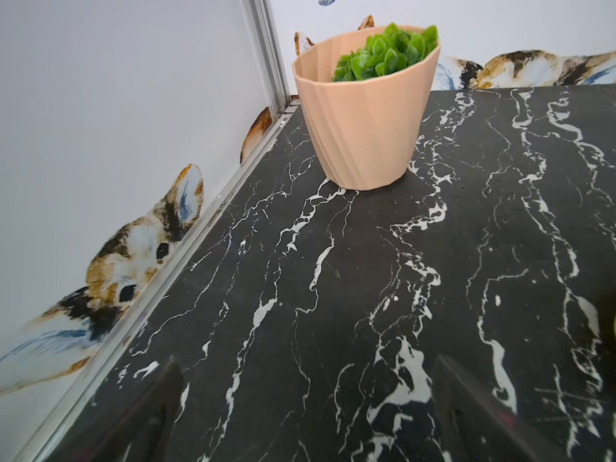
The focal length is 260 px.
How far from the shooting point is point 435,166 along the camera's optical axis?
304 millimetres

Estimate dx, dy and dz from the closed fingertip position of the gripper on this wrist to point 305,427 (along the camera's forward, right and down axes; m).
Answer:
(0.073, -0.002, 0.071)

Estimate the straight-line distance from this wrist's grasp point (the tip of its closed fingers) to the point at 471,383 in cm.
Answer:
5.3

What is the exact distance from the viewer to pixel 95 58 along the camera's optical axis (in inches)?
9.87

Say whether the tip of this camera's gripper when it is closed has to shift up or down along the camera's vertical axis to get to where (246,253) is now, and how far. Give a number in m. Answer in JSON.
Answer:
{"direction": "up", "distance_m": 0.026}

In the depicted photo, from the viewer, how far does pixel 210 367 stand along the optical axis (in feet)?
0.672

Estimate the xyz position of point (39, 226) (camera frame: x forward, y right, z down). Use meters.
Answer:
(0.236, -0.246, -0.004)

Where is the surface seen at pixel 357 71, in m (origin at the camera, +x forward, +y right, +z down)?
(0.238, 0.046, -0.140)

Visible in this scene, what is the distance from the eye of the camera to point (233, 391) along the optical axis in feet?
0.627

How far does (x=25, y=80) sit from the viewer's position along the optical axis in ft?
0.697

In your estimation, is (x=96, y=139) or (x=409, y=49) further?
(x=96, y=139)

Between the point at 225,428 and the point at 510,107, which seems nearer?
the point at 225,428

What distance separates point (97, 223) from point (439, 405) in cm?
33.2

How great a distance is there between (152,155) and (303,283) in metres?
0.240

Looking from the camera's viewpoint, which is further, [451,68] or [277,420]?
[451,68]

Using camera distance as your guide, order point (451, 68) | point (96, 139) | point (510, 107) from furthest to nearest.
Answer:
1. point (451, 68)
2. point (510, 107)
3. point (96, 139)

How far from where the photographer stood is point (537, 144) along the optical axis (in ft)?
0.968

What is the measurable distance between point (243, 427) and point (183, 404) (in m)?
0.051

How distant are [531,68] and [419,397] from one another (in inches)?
18.22

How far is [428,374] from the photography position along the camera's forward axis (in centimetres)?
17.5

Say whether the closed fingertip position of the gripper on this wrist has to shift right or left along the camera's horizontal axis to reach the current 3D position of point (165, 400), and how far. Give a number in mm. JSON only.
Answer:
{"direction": "left", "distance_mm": 48}

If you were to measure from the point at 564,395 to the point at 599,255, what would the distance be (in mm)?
117

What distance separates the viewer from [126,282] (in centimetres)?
30.0

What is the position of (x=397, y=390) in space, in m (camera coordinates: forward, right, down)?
(0.172, 0.060, 0.099)

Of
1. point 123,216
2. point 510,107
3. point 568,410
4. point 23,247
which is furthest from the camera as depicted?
point 510,107

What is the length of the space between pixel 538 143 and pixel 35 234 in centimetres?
53.0

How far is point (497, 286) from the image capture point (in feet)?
0.666
